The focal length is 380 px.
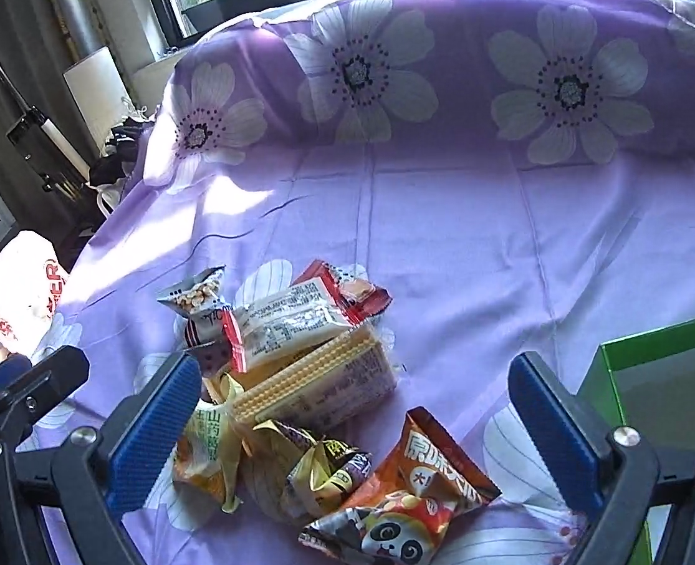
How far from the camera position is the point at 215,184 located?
1.664ft

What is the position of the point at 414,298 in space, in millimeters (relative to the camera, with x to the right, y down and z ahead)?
(56, 14, 317)

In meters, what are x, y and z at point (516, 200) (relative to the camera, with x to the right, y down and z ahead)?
(0.169, -0.080, 0.350)

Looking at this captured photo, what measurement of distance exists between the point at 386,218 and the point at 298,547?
1.022ft

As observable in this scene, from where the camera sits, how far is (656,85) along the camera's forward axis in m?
0.319

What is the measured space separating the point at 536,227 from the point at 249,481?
320mm

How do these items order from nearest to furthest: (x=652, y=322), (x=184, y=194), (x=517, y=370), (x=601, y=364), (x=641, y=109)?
(x=517, y=370) < (x=601, y=364) < (x=652, y=322) < (x=641, y=109) < (x=184, y=194)

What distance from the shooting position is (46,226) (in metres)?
1.564

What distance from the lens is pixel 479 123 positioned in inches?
17.71

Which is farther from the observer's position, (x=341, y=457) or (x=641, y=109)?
(x=641, y=109)

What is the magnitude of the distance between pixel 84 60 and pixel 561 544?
1400 mm

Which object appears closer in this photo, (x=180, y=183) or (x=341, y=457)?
(x=341, y=457)

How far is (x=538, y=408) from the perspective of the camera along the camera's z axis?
0.088 m

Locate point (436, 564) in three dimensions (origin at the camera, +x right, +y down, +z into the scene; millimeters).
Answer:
(51, 171, 180)

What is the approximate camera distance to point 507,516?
186 millimetres

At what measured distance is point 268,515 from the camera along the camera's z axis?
0.754 feet

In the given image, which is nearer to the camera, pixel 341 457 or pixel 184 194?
pixel 341 457

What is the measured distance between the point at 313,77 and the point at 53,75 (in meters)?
1.180

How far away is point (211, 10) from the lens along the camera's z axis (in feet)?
3.347

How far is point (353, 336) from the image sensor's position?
0.846ft

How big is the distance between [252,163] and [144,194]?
0.178 metres

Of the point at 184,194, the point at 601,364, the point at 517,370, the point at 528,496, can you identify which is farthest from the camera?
the point at 184,194

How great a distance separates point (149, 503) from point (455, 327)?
0.292m
